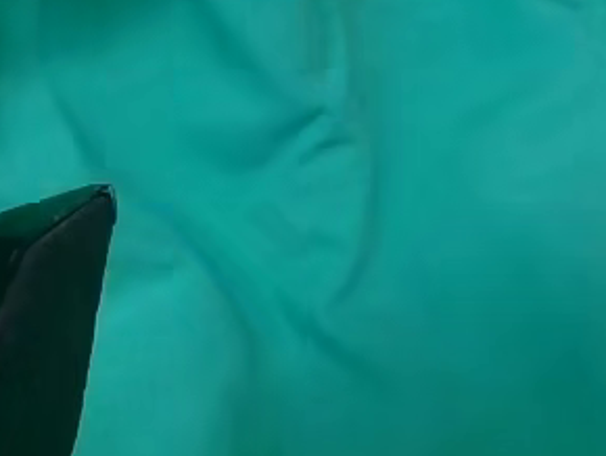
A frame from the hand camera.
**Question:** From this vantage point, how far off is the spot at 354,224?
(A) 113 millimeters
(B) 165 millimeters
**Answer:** (B)

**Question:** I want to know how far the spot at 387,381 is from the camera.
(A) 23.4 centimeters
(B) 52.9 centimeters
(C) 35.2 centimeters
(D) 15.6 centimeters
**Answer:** (D)

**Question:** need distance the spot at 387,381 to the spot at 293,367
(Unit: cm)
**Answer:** 1.8 centimeters.

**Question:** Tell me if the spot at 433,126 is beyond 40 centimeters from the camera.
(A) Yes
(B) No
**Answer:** (B)

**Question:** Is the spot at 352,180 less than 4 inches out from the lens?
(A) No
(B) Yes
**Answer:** (A)

